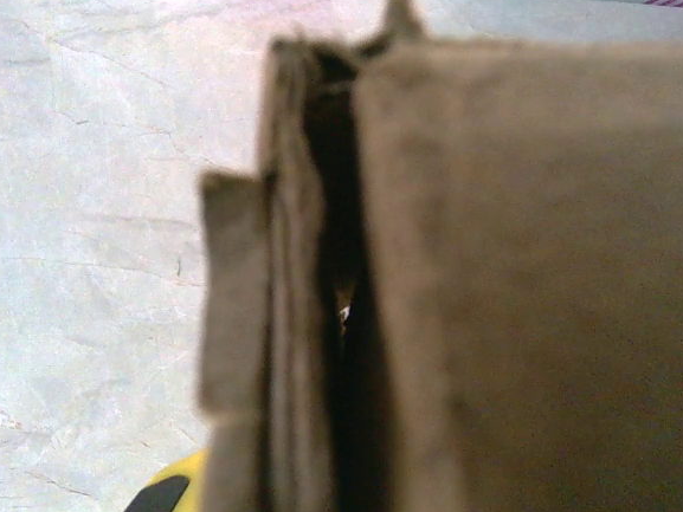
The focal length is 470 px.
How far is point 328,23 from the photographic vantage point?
364 millimetres

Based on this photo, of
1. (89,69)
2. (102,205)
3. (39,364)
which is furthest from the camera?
(89,69)

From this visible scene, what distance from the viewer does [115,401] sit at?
0.283 metres

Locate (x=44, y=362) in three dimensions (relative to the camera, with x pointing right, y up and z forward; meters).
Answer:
(-0.185, -0.066, 0.288)

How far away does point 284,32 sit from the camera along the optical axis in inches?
14.24

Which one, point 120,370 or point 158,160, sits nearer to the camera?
point 120,370

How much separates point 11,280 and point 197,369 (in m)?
0.138

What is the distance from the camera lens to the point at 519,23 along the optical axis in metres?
0.369

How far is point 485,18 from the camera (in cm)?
36.9

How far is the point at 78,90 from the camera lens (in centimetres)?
34.2

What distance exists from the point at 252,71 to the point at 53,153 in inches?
6.08

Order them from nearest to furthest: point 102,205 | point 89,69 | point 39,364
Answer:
point 39,364, point 102,205, point 89,69

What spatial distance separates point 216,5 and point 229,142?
0.125 meters

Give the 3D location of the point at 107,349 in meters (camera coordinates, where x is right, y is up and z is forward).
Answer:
(-0.147, -0.059, 0.291)

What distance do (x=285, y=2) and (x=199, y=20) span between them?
70mm

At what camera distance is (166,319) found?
0.297 m

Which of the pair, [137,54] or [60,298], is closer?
[60,298]

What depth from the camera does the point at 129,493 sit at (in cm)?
26.9

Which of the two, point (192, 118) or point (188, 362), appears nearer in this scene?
point (188, 362)

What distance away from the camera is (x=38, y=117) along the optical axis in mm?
335

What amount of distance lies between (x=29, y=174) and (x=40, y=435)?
17.6cm

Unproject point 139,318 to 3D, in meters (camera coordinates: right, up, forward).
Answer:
(-0.130, -0.040, 0.297)

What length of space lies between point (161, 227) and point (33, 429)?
5.64 inches
